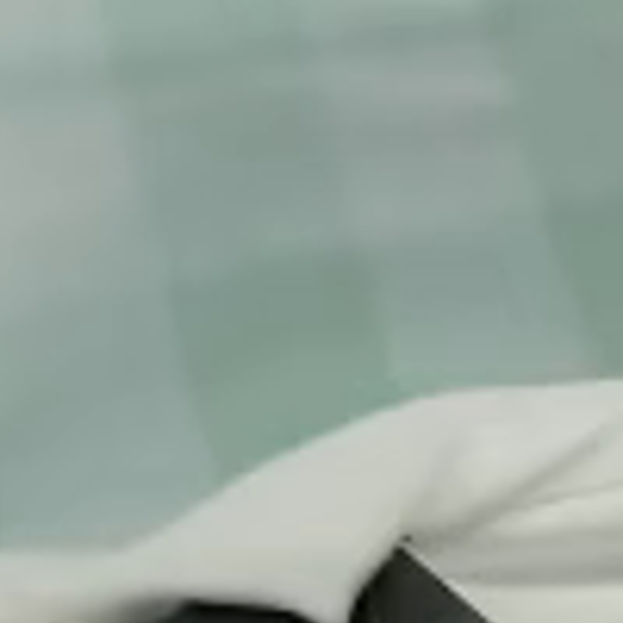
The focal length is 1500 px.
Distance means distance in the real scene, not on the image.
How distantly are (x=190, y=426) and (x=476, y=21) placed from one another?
0.103 meters

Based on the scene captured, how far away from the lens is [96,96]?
11.40 inches

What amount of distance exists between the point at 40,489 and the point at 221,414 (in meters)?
0.035

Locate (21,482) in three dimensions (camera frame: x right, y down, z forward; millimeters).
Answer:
(-52, 31, 271)

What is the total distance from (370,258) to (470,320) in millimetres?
23

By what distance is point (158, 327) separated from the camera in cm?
28.1

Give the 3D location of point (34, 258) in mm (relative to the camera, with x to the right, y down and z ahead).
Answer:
(-52, -10, 281)

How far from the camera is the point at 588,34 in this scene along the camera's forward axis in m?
0.311

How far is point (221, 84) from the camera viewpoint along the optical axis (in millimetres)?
295

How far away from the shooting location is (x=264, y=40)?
0.299 metres

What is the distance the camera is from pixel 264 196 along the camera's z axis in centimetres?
29.2

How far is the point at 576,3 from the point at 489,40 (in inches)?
0.85

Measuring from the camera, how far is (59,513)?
270mm

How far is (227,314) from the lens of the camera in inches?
11.19

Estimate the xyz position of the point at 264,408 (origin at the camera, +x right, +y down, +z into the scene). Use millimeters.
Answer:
(-9, 18, 281)

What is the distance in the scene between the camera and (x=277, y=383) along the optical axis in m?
0.282

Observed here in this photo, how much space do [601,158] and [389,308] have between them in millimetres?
56

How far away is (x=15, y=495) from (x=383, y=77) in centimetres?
10.9
